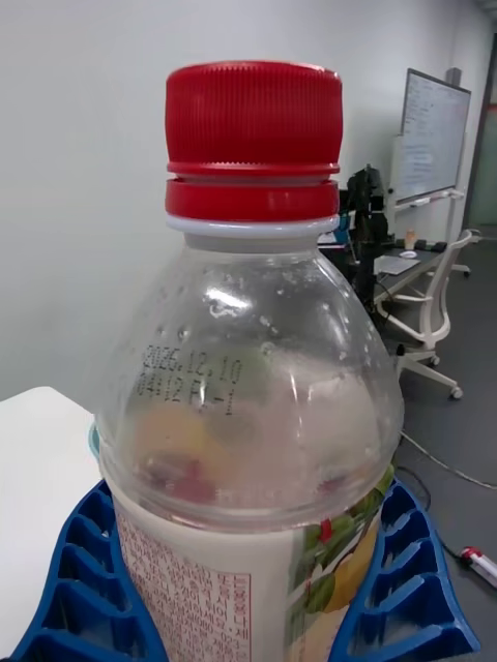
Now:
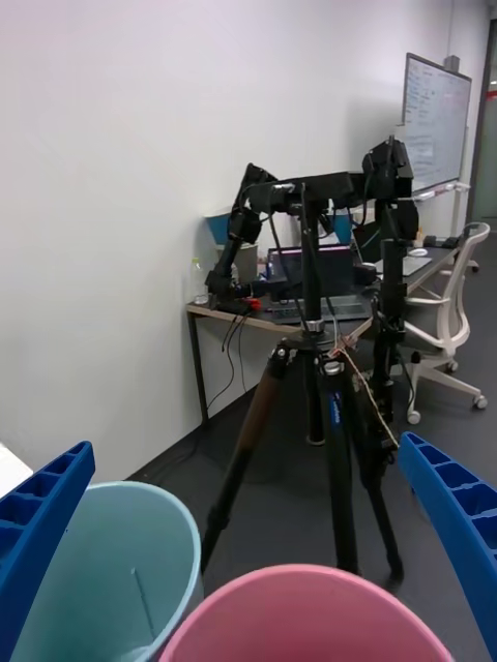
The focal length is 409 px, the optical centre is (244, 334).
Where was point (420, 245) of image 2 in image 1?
[411, 248]
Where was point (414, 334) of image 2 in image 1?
[398, 328]
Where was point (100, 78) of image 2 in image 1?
[132, 87]
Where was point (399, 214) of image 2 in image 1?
[372, 223]
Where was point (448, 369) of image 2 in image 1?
[431, 363]
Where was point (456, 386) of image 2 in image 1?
[435, 377]
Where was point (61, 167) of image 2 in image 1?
[95, 164]
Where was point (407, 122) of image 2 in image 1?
[406, 132]
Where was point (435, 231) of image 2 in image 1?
[428, 235]
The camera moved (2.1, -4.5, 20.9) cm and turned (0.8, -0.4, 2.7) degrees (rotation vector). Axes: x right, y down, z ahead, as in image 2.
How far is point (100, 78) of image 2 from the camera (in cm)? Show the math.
Same point in image 1: (132, 87)
Lens distortion: too large to triangulate
Estimated depth ≈ 135.5 cm
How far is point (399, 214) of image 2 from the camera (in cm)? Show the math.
Same point in image 1: (372, 223)
Lens distortion: small
Without the rotation = (372, 223) rotated by (-0.8, 0.4, -2.7) degrees = (369, 223)
Shift in x = 369 - 399 = -30 px
Pixels from centre = 369 - 244 = 125 px
Depth = (focal length × move right - pixels from centre × move ahead) / shift = (409 × 2.1 - 125 × 20.9) / (-30) = (858.9 - 2612.5) / (-30) = -1753.6 / (-30) = 58.5 cm
